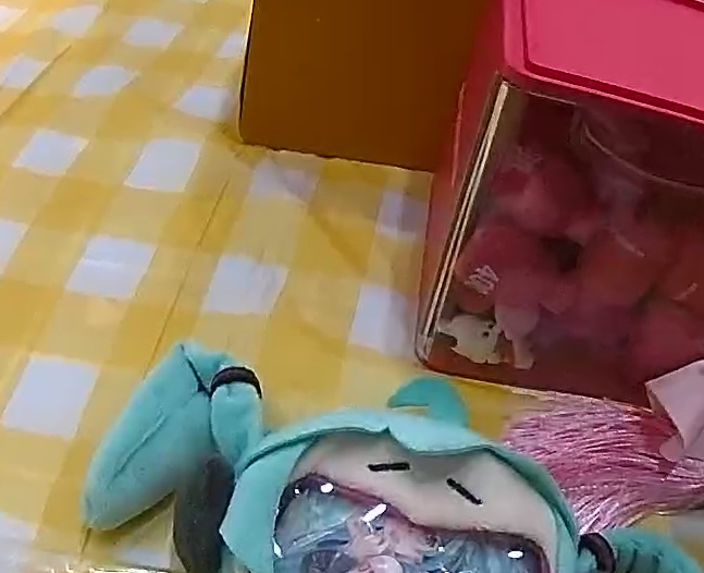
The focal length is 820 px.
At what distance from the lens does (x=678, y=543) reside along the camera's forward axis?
23.0cm

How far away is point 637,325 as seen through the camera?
0.251 meters

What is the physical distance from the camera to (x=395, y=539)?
0.199 metres

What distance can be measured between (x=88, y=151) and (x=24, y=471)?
159 millimetres

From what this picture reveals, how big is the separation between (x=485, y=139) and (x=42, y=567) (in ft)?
0.546

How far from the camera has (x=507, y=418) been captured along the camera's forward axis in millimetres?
260

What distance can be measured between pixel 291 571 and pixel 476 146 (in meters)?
0.122

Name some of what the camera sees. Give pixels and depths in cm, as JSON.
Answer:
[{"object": "open orange box", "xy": [358, 16], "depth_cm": 30.7}, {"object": "teal plush pouch", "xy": [409, 557], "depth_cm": 19.6}, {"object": "red lid", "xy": [676, 53], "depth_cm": 23.5}]

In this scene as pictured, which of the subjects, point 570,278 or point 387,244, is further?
point 387,244

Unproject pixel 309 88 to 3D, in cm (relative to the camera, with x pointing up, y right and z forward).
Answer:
(8.2, -2.0, 33.2)

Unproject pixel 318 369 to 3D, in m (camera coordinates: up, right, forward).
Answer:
(-0.027, -0.011, 0.266)

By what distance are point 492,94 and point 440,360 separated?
0.315 ft

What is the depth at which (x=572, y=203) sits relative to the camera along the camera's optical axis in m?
0.225

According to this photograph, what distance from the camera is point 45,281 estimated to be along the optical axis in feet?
0.924

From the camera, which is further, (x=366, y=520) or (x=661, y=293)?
(x=661, y=293)

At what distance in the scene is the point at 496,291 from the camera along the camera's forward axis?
0.250m

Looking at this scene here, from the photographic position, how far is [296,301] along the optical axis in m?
0.287

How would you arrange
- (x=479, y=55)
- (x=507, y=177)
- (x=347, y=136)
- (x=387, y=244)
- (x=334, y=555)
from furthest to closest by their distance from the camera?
1. (x=347, y=136)
2. (x=387, y=244)
3. (x=479, y=55)
4. (x=507, y=177)
5. (x=334, y=555)
